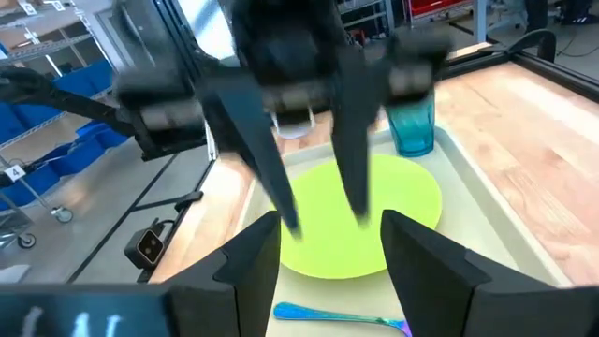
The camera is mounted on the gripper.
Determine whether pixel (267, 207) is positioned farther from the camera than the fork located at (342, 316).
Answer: Yes
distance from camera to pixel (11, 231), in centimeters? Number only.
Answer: 266.8
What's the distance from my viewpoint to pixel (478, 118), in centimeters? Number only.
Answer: 53.1
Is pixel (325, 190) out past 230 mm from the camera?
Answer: Yes
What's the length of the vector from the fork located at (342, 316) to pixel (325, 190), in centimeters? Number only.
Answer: 21.7
